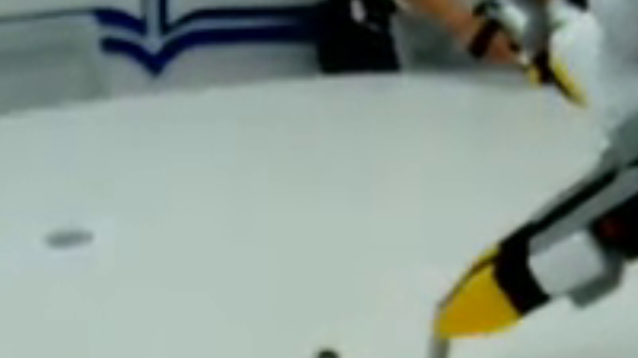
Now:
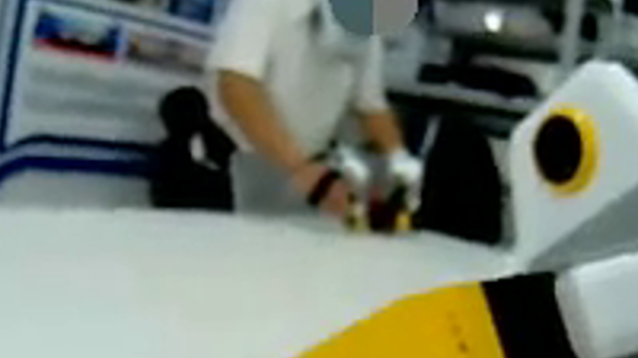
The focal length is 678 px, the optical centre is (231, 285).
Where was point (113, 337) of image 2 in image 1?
[272, 213]
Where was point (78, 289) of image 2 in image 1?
[240, 168]
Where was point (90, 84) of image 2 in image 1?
out of view
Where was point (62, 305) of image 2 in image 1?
[225, 186]
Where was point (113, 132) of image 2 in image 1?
out of view
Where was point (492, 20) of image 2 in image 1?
out of view
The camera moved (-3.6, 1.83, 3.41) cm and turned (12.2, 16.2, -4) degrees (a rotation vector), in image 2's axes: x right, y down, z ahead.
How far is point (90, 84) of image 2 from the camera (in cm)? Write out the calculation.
Match in image 1: out of view, so can't triangulate
Depth ≈ 248.4 cm
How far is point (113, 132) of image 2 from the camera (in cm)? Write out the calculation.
Match in image 1: out of view, so can't triangulate
Depth ≈ 261.7 cm
